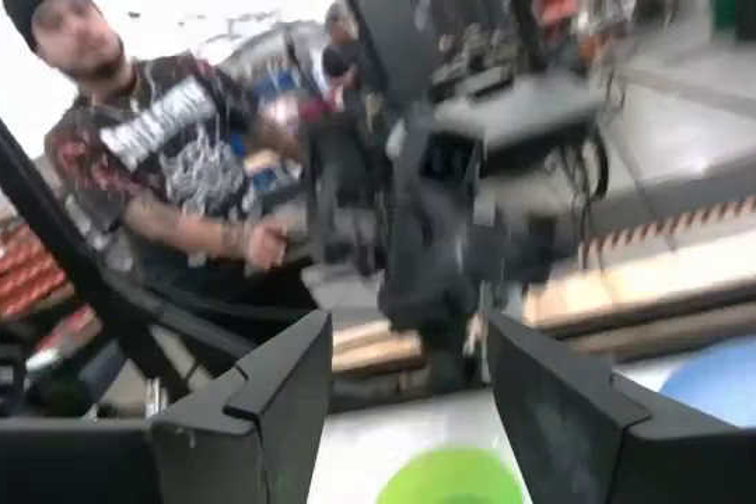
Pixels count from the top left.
Ignoring sideways offset, the small bright green bowl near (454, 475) is ahead of the fingertips along the tool axis by 192 millimeters.
In the wrist camera image, pointing straight at the small bright green bowl requires the gripper to move down.
The lateral offset of the small bright green bowl from the gripper fingertips is 62 millimeters right.
